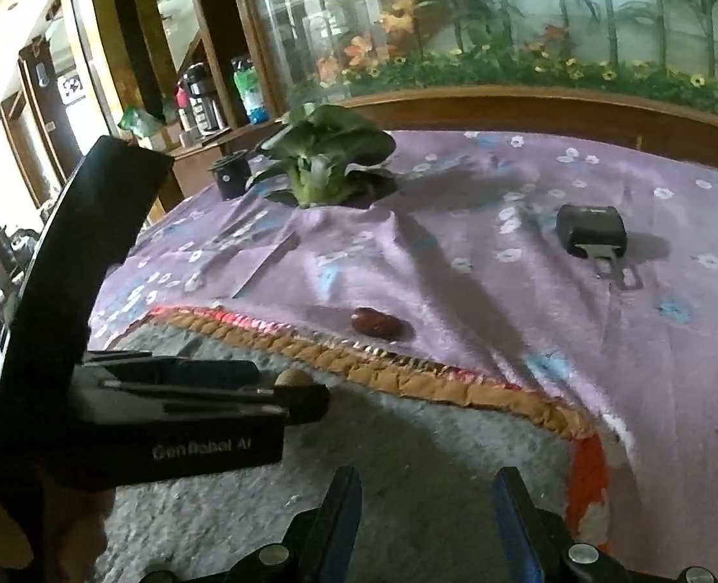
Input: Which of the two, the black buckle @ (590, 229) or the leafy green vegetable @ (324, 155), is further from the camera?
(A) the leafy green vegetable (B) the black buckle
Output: (A)
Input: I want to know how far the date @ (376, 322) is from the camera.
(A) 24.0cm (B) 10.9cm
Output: (A)
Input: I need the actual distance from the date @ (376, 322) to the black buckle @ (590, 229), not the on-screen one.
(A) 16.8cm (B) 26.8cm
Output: (A)
